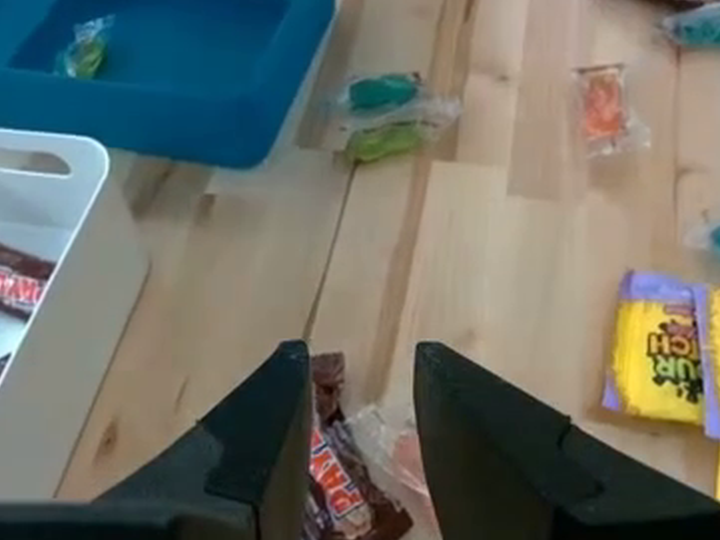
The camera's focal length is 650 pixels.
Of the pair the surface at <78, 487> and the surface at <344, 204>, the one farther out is the surface at <344, 204>.
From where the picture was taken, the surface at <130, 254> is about 13.1 inches away.
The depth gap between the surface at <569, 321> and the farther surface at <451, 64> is 4.0 inches.
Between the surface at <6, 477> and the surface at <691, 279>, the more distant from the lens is the surface at <691, 279>.
